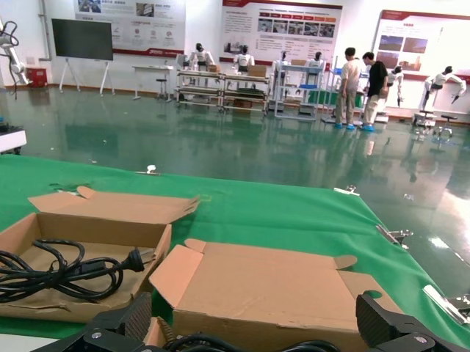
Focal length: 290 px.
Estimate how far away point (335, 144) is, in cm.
475.2
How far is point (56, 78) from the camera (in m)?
6.183
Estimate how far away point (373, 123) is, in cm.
602.9
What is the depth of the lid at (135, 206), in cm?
56.7
